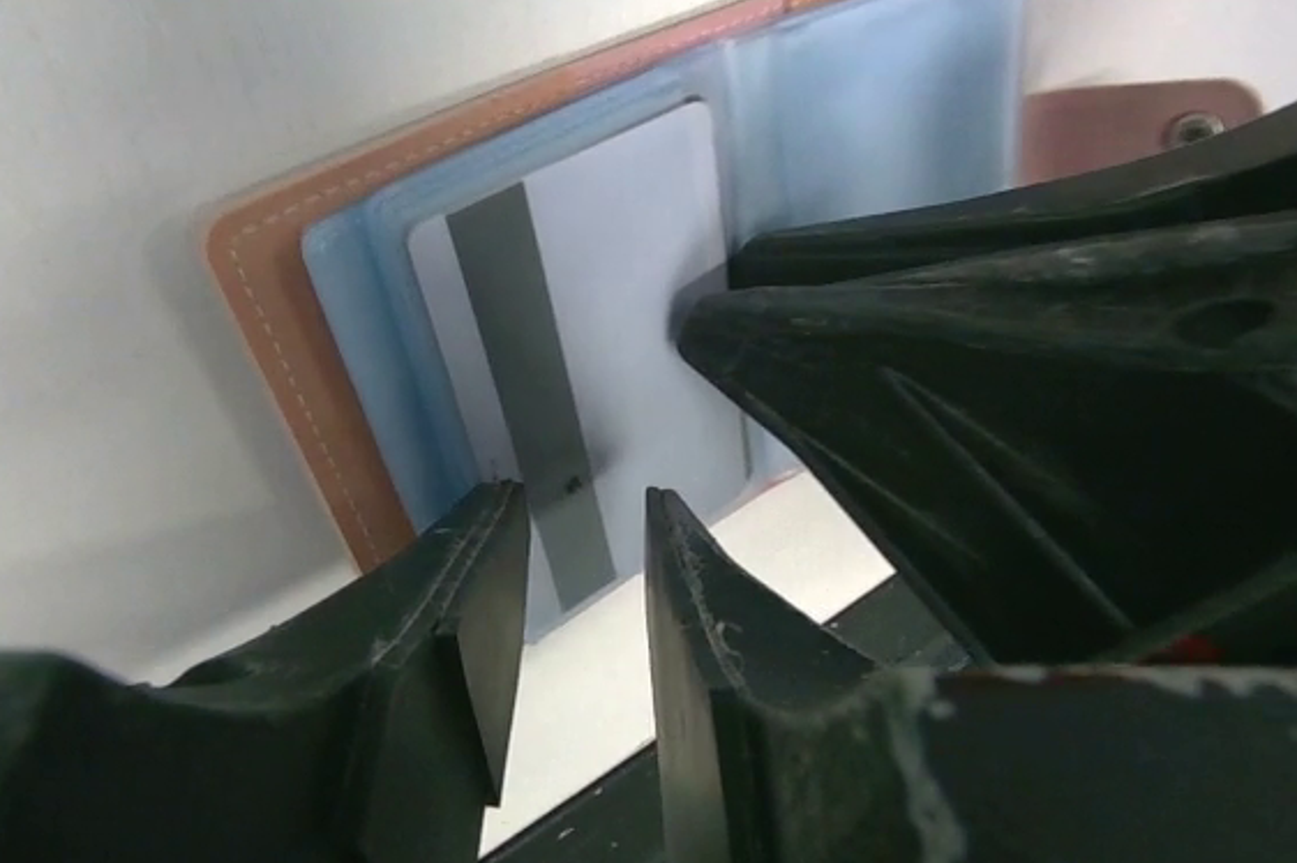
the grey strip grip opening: 1.3 cm
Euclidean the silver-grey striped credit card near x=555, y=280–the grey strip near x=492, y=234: 1.4 cm
